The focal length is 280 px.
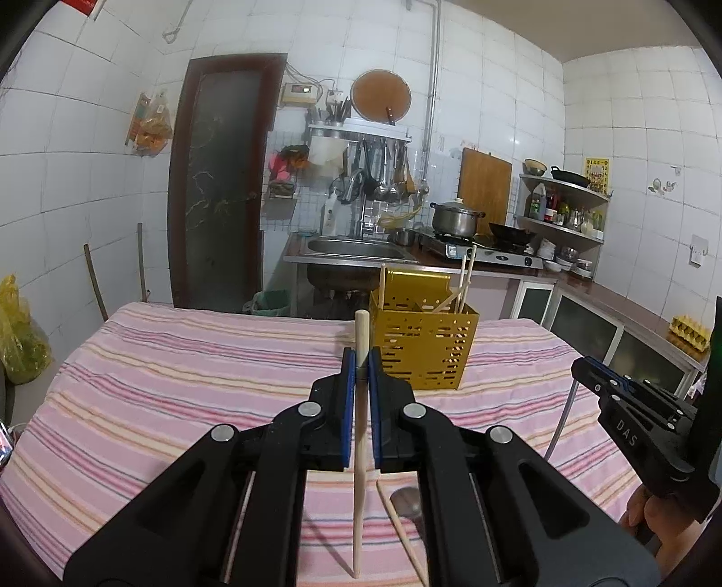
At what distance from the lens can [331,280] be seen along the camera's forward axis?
1.220 metres

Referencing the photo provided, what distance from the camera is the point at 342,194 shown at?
1.476 m

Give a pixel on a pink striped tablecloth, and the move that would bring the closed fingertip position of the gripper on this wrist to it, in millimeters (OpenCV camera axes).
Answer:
[190, 384], offset (-240, 101, 192)

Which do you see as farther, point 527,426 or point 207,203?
point 207,203

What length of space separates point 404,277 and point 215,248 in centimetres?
151.2

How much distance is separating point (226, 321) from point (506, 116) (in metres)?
2.153

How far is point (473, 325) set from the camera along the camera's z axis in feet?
1.235

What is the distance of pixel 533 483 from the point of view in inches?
1.67

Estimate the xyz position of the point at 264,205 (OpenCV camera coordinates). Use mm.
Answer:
(-563, -479, 1511)

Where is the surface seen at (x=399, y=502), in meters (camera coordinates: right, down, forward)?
(0.038, 0.212, 0.214)

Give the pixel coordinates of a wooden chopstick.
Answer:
(359, 474)

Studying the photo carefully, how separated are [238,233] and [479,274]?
1371mm

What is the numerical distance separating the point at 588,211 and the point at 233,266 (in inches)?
99.21

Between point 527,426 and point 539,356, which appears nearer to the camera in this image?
point 527,426

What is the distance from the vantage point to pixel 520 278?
1.322 metres

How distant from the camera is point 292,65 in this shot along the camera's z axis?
1.231 meters

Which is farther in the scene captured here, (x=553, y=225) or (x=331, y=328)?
(x=553, y=225)

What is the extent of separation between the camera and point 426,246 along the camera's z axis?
58.49 inches

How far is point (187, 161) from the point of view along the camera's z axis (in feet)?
4.364
